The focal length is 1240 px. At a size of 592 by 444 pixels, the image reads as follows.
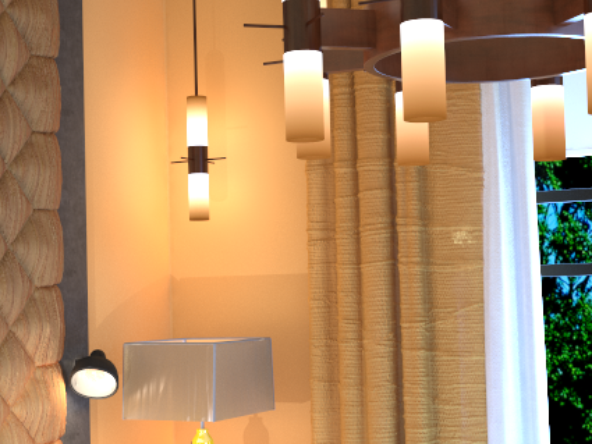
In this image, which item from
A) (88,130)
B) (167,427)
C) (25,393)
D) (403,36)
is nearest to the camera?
(403,36)

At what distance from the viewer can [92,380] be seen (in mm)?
4717

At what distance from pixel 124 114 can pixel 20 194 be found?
92cm

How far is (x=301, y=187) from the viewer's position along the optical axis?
5.28 metres

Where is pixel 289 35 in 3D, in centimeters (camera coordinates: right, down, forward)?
(-2, -42, 277)

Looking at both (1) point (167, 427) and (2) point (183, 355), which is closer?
(2) point (183, 355)

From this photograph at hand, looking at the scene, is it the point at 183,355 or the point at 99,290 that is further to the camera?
the point at 99,290

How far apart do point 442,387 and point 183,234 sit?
56.0 inches

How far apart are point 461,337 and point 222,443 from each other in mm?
1260

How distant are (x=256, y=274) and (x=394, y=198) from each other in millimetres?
773

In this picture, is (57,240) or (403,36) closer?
(403,36)

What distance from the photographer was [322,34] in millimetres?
2803

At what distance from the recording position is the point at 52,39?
471cm

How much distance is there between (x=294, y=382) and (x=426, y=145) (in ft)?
6.93

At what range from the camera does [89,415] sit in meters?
4.87

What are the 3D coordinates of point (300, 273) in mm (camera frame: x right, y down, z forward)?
(17, 220, 5265)

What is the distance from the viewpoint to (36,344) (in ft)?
14.9

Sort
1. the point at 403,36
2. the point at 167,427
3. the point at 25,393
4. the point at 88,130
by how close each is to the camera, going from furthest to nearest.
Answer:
the point at 167,427, the point at 88,130, the point at 25,393, the point at 403,36

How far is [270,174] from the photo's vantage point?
5.35 metres

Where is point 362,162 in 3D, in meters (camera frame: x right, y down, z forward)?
(0.26, -0.24, 4.91)

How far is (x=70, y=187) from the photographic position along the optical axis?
15.8 feet

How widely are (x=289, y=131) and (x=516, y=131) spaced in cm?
218

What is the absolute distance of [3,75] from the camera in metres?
4.47
